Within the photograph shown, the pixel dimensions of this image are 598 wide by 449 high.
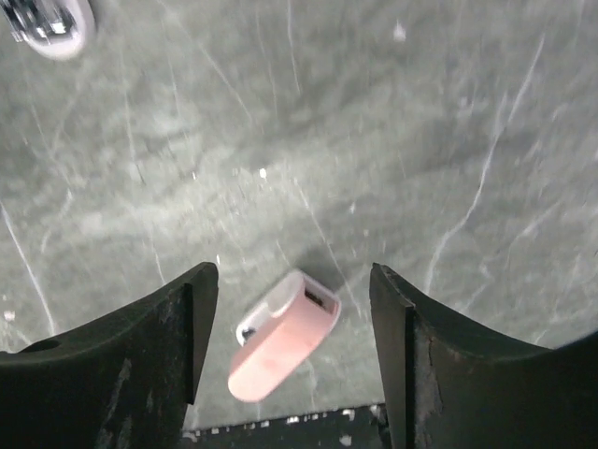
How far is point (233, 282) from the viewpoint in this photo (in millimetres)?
220

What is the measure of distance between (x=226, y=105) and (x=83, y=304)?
153 millimetres

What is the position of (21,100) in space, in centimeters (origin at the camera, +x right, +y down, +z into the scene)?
(-11.9, -5.3, 17.5)

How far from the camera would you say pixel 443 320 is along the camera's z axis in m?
0.089

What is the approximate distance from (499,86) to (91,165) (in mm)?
179

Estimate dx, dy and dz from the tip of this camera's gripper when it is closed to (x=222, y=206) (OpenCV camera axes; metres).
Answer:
(-0.034, -0.027, 0.045)

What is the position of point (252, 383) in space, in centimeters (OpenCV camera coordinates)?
(-2.3, 7.8, 20.0)

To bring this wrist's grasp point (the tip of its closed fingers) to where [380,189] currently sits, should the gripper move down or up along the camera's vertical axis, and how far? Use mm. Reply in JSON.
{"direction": "up", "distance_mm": 34}

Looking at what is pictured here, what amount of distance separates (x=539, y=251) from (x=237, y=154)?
0.150 m

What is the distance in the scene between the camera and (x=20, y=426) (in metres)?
0.055

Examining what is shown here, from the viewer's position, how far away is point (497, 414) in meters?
0.056

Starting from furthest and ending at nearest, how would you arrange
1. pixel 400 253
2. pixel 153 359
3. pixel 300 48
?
1. pixel 400 253
2. pixel 300 48
3. pixel 153 359

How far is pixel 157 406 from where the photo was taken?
95 millimetres

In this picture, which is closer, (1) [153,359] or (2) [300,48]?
(1) [153,359]

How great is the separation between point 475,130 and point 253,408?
0.739 ft

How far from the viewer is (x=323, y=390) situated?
0.859ft

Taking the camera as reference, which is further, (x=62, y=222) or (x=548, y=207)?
(x=62, y=222)

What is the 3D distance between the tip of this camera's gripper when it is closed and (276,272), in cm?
6.5

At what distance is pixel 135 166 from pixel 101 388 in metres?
0.136

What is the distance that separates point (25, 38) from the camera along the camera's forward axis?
14.9 cm

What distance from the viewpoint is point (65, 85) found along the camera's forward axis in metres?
0.170

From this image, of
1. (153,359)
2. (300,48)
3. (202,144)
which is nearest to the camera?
(153,359)

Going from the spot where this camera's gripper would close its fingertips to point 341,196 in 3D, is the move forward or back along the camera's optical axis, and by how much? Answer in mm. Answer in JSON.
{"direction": "forward", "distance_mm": 37}

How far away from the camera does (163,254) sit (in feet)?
0.701

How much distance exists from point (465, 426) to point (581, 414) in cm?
2.7

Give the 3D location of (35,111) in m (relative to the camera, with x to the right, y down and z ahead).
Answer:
(-0.115, -0.049, 0.177)

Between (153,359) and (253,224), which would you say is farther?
(253,224)
